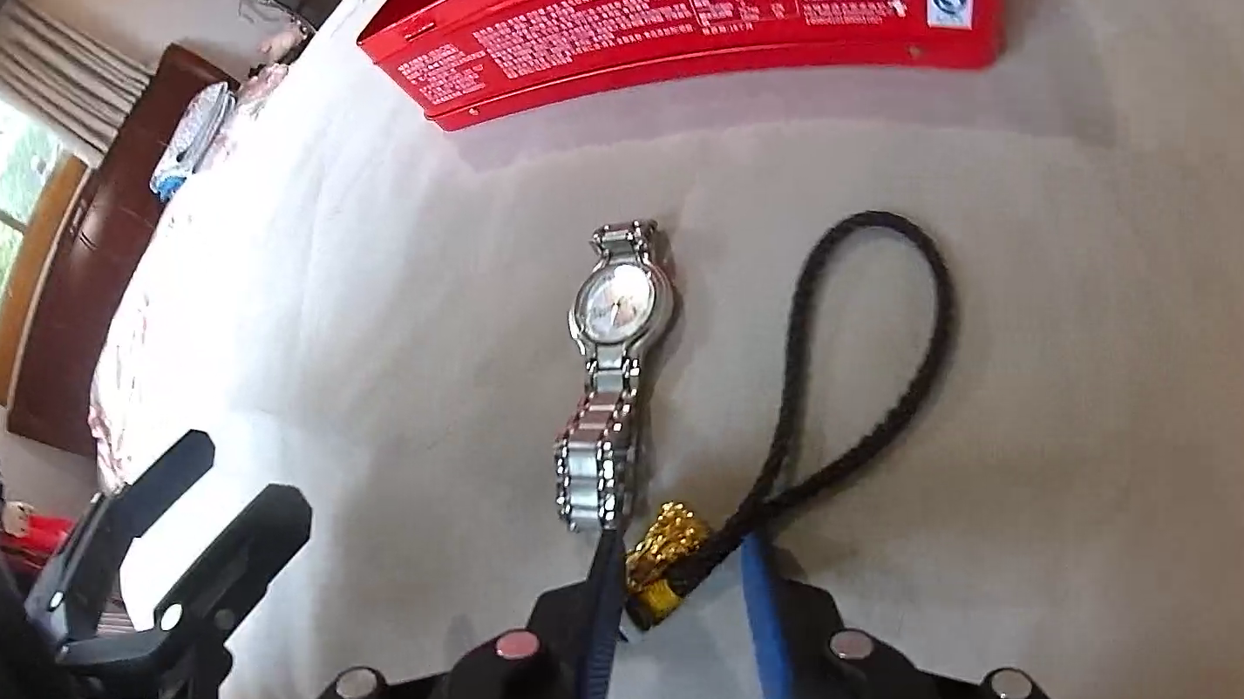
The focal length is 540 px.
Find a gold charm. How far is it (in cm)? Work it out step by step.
Location: (676, 531)
Edges: (636, 623), (684, 505)
Apparent size = sqrt((684 - 636)^2 + (623 - 505)^2) = 127 px
Real size ≈ 3.2 cm
Depth = focal length * real size / apparent size = 540 * 3.2 / 127 = 13.6 cm
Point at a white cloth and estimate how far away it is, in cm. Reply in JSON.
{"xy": [1131, 504], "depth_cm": 10.0}
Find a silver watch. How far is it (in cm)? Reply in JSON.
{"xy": [622, 307], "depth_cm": 15.1}
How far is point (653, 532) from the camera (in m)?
0.132
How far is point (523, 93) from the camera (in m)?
0.193
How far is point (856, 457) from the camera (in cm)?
12.5
